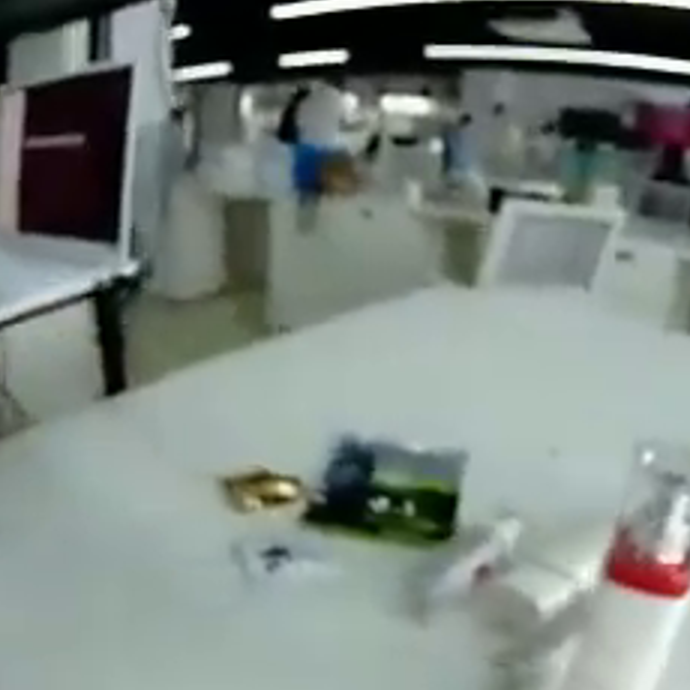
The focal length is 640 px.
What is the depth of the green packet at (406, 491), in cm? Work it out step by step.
Real size ≈ 11.6 cm
Edge pixels: (321, 479), (461, 500)
Apparent size = √((461 - 321)² + (500 - 479)²) = 142 px
Depth = focal length × real size / apparent size = 640 × 11.6 / 142 = 52.3 cm
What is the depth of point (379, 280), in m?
2.861
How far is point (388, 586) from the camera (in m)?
0.408
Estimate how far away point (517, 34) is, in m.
4.141
